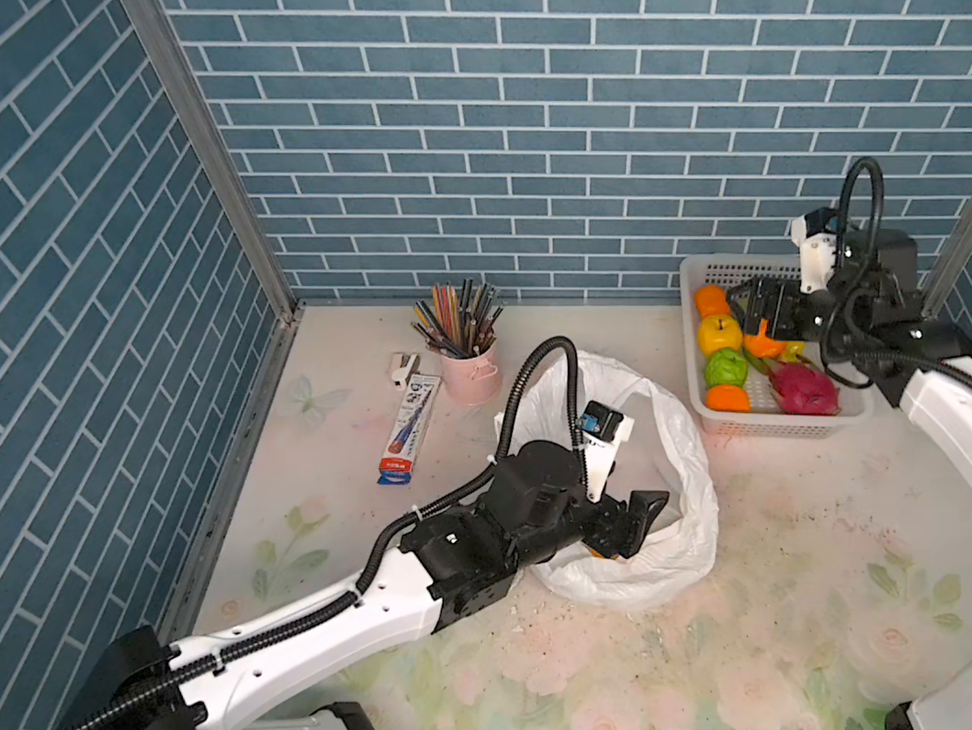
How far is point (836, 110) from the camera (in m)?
0.98
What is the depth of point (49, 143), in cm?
71.9
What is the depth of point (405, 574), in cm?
53.4
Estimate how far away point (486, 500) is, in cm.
58.5
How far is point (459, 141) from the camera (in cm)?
101.7
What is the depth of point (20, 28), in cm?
67.5
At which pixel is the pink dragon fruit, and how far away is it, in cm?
(800, 389), 102.2 cm
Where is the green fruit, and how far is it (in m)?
(727, 366), 1.061 m
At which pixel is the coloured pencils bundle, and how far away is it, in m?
(446, 317), 1.030 m
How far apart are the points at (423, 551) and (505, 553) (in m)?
0.07
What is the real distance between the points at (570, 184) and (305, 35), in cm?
42.0
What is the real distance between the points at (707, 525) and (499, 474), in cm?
39.2
